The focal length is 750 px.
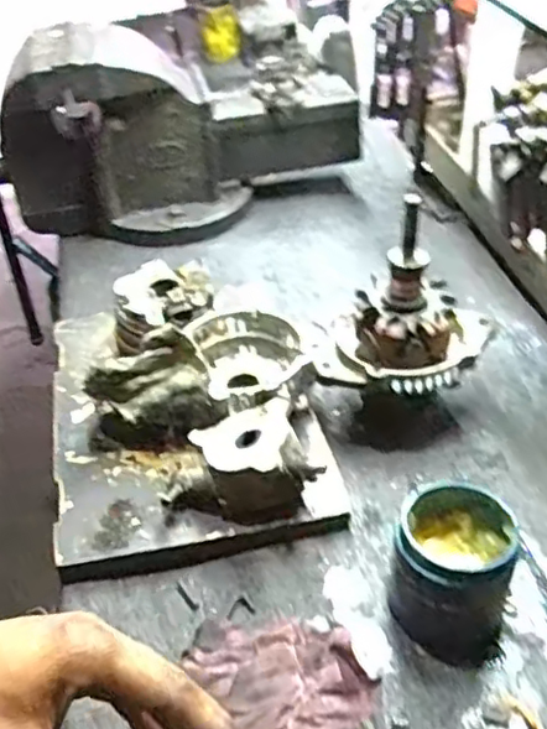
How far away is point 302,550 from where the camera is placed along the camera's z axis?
2.299 ft

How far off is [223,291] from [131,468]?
0.35 metres

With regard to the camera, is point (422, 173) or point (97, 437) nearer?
point (97, 437)

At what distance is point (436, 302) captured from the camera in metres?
0.76

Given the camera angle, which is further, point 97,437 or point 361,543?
point 97,437

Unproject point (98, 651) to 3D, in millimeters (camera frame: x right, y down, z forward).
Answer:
(-78, 127, 323)

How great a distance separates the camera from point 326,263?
1.08 meters

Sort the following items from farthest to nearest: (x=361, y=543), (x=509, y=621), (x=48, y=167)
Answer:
(x=48, y=167) → (x=361, y=543) → (x=509, y=621)

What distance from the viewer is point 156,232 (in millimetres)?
1135

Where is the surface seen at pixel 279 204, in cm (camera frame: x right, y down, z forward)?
(0.6, -25.1, 120.2)

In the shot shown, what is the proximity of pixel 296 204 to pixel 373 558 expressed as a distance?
67.3cm

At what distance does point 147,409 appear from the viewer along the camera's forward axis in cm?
74.7

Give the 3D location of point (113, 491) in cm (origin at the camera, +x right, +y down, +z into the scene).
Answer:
(-15.9, 12.6, 73.1)

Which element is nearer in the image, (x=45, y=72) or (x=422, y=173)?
(x=45, y=72)

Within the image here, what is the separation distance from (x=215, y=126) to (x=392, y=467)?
590 millimetres

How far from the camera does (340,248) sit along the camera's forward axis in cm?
110.9

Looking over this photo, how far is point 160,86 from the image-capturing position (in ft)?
3.37

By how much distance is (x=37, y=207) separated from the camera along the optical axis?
1.16 m

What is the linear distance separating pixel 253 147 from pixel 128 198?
8.09 inches

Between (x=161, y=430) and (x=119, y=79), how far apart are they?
507mm

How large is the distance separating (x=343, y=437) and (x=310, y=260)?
1.182ft

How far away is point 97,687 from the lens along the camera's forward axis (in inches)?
12.65

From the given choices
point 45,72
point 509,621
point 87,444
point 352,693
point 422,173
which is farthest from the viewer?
point 422,173
